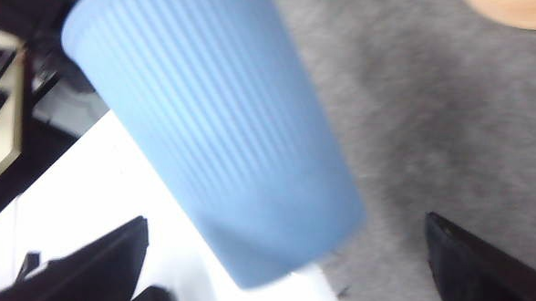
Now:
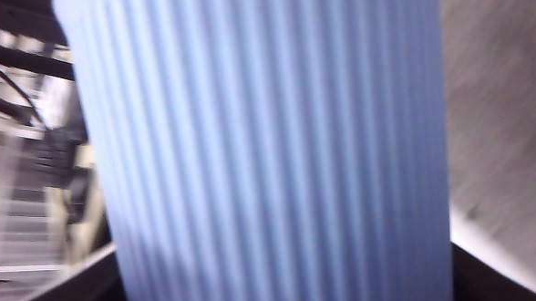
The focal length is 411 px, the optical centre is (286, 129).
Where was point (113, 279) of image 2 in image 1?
on the gripper
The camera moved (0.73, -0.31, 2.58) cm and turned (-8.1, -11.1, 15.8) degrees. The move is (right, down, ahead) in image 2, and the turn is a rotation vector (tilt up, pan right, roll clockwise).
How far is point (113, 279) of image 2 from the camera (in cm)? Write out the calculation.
Match in image 1: it moves with the camera, so can't triangulate
Depth by eye ≈ 8.4 cm
